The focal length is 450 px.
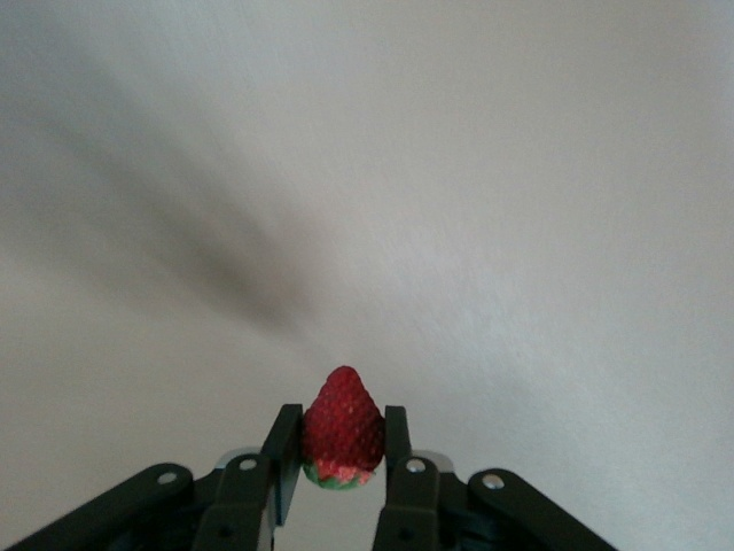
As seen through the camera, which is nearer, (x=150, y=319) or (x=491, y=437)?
(x=150, y=319)

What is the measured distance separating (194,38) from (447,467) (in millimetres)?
198

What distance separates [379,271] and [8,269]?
173mm

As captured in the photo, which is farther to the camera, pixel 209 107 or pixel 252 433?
pixel 252 433

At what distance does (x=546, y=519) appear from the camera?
9.6 centimetres

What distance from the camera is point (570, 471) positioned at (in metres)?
0.284

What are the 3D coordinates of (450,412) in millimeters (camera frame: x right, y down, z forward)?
(46, 77, 259)

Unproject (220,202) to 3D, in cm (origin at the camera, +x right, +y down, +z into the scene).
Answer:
(-7.1, -3.7, 21.0)

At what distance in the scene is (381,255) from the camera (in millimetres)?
228

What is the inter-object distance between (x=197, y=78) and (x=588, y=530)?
0.699ft

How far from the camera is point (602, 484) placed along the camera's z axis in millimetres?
291

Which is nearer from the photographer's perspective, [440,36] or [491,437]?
[440,36]

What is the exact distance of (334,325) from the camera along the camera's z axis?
0.234 meters

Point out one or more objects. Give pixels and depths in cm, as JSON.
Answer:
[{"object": "red strawberry", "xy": [341, 429], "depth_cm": 13.9}]

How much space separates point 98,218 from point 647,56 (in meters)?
0.278

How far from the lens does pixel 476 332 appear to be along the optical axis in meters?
0.248

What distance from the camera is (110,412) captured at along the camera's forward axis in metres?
0.228

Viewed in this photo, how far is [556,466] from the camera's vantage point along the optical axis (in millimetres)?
281
